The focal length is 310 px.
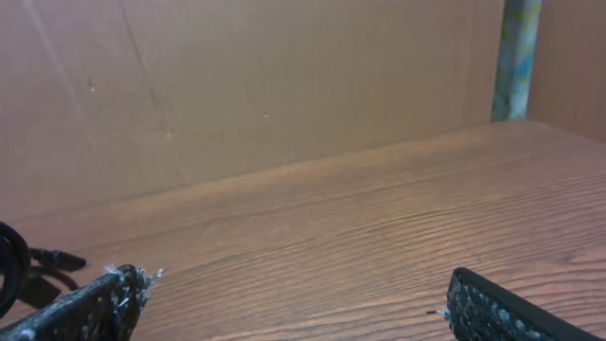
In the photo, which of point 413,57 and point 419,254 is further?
point 413,57

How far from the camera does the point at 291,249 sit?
15.48 inches

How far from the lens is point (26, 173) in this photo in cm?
58.7

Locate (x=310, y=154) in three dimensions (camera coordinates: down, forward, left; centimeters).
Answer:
(-2.9, 63.9, -2.0)

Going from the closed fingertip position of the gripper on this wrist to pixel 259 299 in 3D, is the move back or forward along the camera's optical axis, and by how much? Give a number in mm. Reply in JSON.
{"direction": "forward", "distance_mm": 233}

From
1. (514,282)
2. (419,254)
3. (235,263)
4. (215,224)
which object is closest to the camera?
(514,282)

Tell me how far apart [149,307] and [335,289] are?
8.34 inches

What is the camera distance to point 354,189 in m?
0.499

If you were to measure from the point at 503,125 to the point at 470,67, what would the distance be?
14.1 centimetres

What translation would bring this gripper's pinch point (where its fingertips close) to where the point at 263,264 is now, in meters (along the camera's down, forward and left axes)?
(0.082, 0.281, 0.045)

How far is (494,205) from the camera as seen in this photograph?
1.322 feet

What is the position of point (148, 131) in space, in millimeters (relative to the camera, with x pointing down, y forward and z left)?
(-72, 583, 290)

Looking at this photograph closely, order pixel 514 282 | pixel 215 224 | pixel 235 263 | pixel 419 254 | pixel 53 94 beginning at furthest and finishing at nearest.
1. pixel 53 94
2. pixel 215 224
3. pixel 235 263
4. pixel 419 254
5. pixel 514 282

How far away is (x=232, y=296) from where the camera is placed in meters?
0.340

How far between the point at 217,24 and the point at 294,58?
0.145 m

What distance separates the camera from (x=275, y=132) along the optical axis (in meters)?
0.612

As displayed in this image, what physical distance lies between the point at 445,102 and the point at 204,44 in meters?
0.481

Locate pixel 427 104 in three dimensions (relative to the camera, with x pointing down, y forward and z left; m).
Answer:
(-0.131, 0.626, -0.259)

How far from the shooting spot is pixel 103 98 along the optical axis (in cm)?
55.0

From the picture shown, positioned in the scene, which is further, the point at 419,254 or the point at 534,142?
the point at 534,142

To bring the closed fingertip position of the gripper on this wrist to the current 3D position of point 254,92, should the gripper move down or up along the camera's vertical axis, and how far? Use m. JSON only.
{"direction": "up", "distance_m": 0.178}

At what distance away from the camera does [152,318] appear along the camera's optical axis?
1.079ft

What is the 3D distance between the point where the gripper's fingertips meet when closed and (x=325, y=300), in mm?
240

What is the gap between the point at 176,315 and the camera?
12.89 inches

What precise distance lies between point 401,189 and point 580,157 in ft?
0.931

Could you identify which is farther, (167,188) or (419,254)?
(167,188)

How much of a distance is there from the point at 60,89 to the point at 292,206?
45.9cm
